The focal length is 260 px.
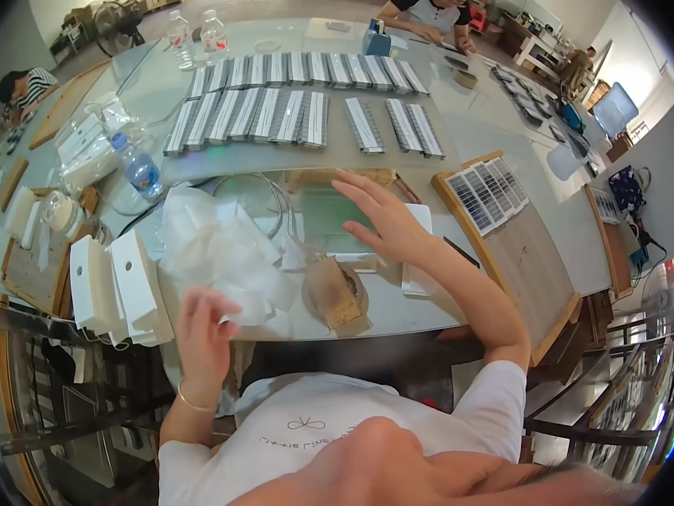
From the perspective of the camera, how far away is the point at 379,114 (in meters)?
0.420

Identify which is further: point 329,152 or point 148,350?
point 148,350

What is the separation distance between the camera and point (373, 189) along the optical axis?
13.67 inches

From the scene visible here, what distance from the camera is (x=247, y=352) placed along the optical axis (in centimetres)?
62.5

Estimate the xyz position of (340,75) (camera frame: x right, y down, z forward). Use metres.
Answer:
(0.011, -0.361, 0.440)

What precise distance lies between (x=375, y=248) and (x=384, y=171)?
6.01 inches

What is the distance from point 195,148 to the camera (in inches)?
14.47

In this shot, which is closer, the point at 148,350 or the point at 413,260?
the point at 413,260

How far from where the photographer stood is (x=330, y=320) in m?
0.363

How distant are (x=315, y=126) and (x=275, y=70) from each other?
20.2 centimetres

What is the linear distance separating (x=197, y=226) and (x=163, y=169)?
0.134m

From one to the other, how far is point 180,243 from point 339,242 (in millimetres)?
272

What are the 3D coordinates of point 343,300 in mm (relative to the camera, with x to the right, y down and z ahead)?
(10, 69, 373)

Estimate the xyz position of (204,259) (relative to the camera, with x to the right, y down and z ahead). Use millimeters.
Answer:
(-209, 10, 373)

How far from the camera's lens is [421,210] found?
18.10 inches

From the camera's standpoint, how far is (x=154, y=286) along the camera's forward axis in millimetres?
385

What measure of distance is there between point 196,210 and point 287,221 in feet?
0.527

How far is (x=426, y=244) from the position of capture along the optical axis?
0.340 m

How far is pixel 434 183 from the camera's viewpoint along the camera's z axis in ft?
1.736

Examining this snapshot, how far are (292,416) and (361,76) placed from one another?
61.4 cm
